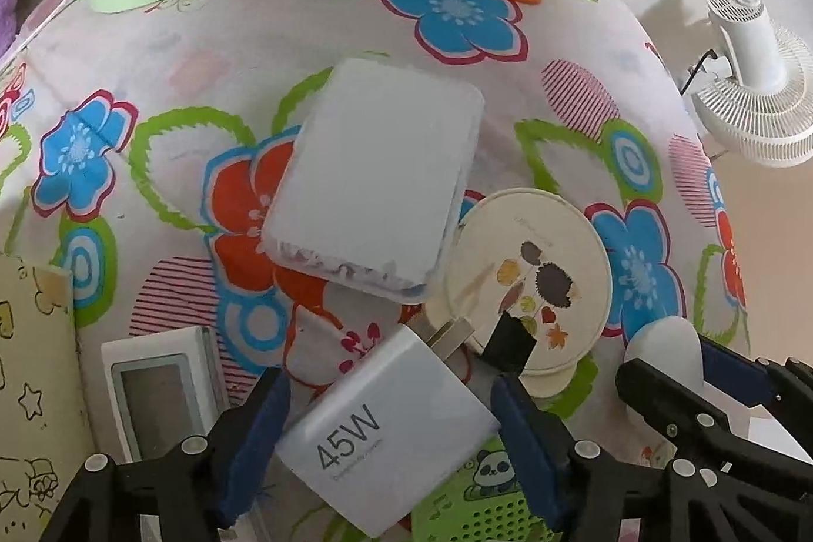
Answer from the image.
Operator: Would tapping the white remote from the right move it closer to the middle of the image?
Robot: No
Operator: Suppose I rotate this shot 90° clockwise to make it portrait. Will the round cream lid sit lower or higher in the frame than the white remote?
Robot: Lower
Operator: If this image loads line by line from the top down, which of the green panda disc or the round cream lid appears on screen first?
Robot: The round cream lid
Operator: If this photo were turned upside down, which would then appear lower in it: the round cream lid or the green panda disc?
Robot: The round cream lid
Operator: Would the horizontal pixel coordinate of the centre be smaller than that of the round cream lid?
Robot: Yes
